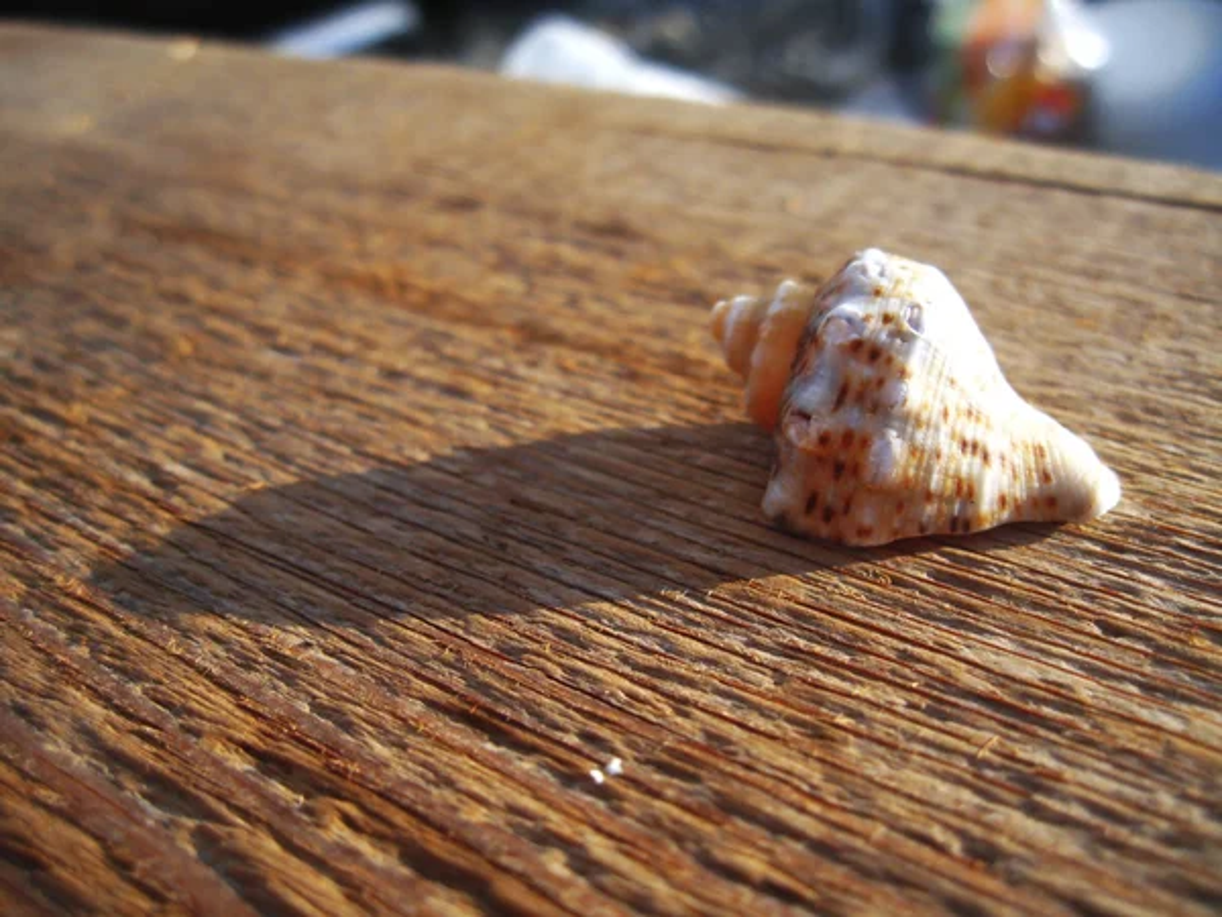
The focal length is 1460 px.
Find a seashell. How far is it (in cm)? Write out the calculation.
Location: (897, 412)
Edge pixels: (713, 310), (1092, 518)
Apparent size = √((1092 - 713)² + (518 - 310)²) = 432 px
True size ≈ 3.3 cm
Depth = focal length × true size / apparent size = 1460 × 3.3 / 432 = 11.2 cm
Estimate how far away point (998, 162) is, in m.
0.15
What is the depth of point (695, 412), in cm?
12.4
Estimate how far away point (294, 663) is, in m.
0.11
